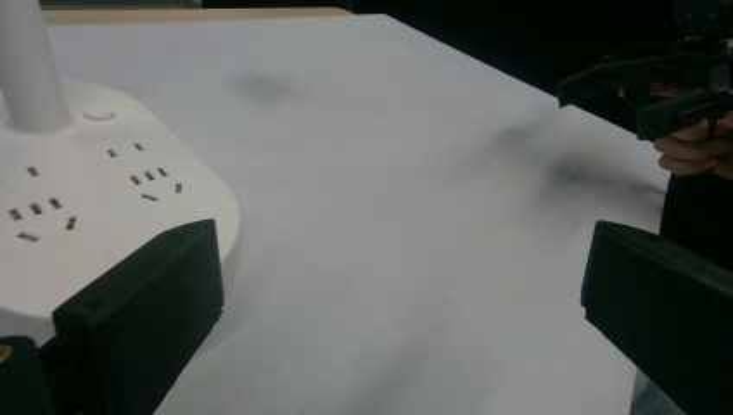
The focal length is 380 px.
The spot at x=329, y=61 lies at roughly 43.1 centimeters from the camera.
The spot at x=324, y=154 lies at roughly 28.6 centimeters from the camera.
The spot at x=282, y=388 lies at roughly 15.1 centimeters from the camera.
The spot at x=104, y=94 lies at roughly 21.8 centimeters from the camera.
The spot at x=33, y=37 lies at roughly 15.6 centimeters from the camera.
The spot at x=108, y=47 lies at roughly 32.0 centimeters from the camera.
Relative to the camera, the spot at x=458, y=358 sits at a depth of 18.3 centimeters.
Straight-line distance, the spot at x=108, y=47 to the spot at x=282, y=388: 32.9 centimeters.
